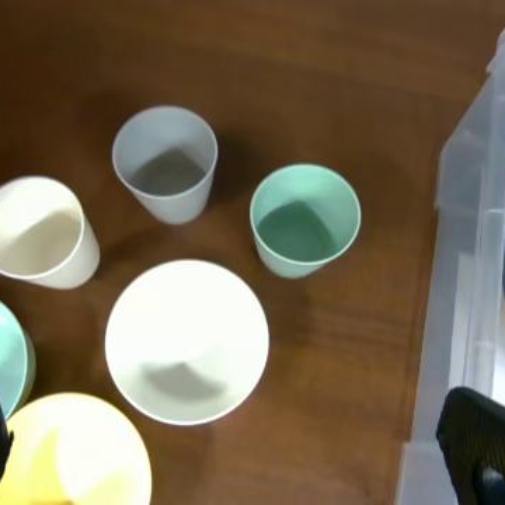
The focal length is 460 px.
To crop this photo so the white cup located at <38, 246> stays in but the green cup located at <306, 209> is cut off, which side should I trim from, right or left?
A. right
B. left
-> A
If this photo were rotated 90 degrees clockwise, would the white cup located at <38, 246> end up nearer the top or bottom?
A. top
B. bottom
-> A
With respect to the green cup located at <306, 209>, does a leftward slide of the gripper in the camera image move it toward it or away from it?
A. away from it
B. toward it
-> A
